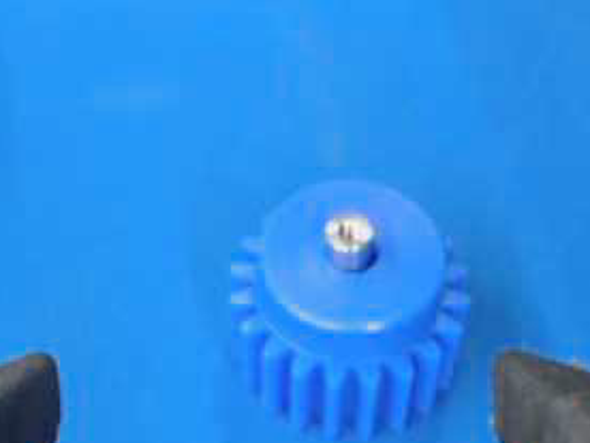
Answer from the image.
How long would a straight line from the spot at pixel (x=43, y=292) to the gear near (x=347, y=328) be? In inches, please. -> 4.0 inches
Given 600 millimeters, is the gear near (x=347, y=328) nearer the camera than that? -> yes
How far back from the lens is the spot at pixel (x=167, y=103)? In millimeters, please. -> 446 millimeters
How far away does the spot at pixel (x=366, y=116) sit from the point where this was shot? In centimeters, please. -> 44.3 centimeters
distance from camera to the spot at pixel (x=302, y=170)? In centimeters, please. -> 43.0 centimeters
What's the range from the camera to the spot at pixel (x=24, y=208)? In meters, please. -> 0.419 meters
